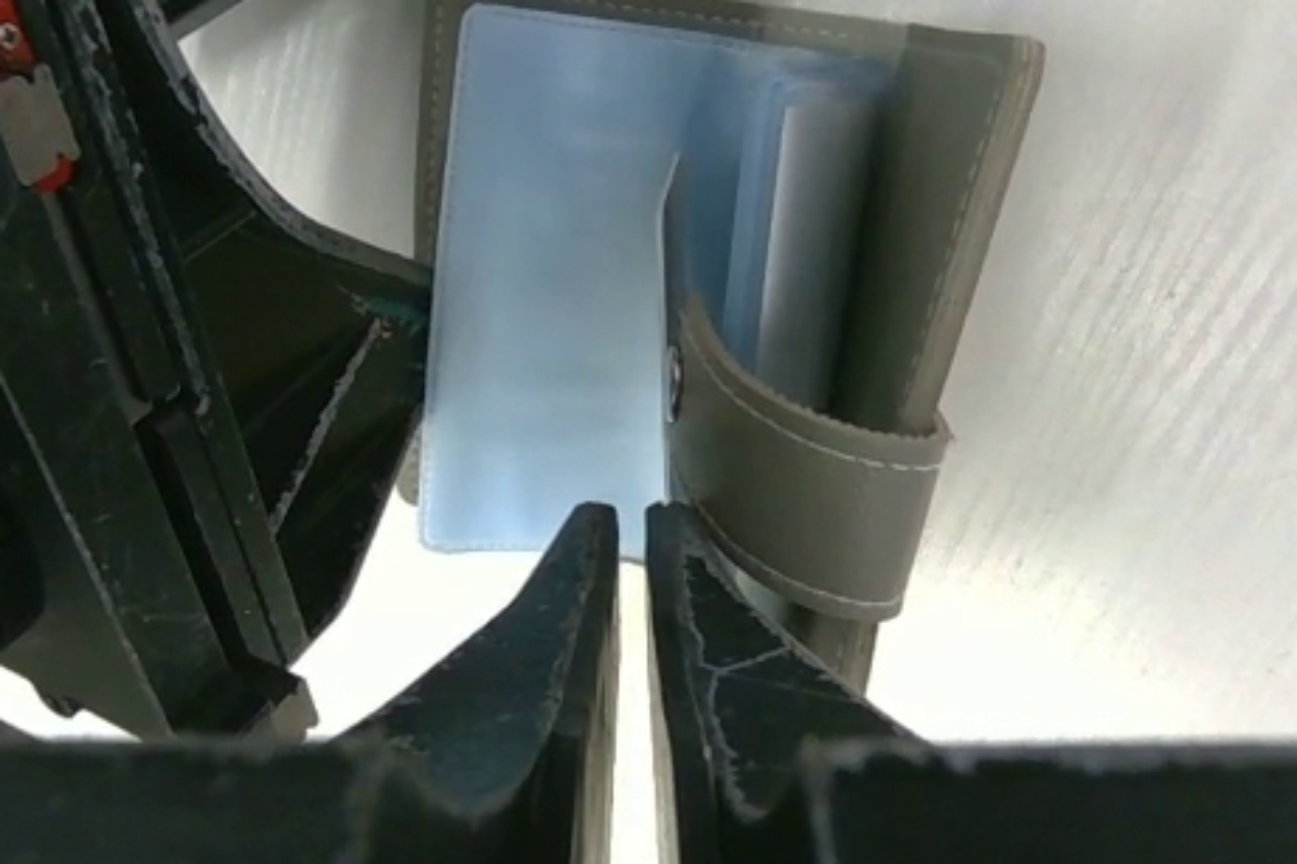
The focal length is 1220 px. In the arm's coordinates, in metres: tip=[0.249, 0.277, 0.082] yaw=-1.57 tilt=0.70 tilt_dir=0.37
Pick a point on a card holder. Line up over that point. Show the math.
Card holder: pixel (693, 347)
Where the gripper would land: (753, 387)
Offset right in the picture ≈ 0.002 m
Offset up in the picture ≈ 0.018 m
Picture right, in the arm's axes = (cos(yaw), sin(yaw)) = (cos(-1.57), sin(-1.57)) = (0.001, -1.000)
Picture up, in the arm's axes = (-sin(yaw), cos(yaw)) = (1.000, 0.001)
Move = offset right × picture right + offset up × picture up = 0.002 × (0.001, -1.000) + 0.018 × (1.000, 0.001) = (0.018, -0.002) m
Target = tip + move = (0.249, 0.277) + (0.018, -0.002) = (0.267, 0.275) m
Length of the move = √(0.018² + (-0.002)²) = 0.018 m
Lined up before the move (within 0.02 m)? 0.018 < 0.02, so yes
